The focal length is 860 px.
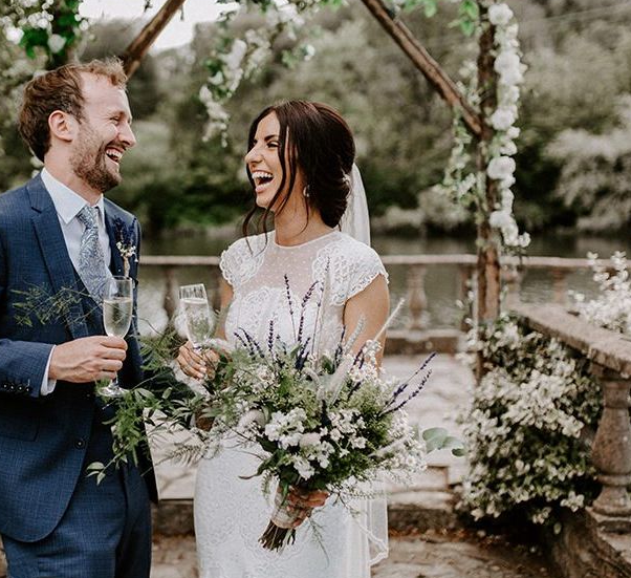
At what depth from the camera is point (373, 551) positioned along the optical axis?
362 cm

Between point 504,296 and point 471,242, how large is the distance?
18.7 m

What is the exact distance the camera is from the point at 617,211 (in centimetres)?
2344

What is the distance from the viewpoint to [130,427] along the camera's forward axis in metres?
1.95

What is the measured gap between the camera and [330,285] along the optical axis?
2473mm

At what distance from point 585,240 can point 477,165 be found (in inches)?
785

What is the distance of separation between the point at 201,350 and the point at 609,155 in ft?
75.9

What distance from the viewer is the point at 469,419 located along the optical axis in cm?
436

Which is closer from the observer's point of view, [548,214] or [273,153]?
[273,153]

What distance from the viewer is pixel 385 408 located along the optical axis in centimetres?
196

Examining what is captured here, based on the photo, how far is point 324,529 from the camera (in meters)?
2.39

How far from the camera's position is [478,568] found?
400 centimetres

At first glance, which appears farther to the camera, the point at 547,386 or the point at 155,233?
the point at 155,233

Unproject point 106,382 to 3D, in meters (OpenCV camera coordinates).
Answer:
(-0.49, 0.22, 2.03)

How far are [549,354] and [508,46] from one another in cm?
159

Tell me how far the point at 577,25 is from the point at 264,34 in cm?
2577

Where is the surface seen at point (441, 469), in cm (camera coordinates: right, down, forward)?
(72, 102, 492)

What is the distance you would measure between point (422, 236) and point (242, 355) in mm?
22924

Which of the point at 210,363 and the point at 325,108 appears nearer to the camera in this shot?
the point at 210,363

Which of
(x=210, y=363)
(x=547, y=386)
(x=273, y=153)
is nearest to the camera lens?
(x=210, y=363)

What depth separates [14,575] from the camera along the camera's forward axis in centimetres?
215

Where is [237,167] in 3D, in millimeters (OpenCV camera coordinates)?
(-2266, -3531, 25109)

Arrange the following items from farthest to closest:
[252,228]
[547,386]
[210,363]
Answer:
1. [547,386]
2. [252,228]
3. [210,363]
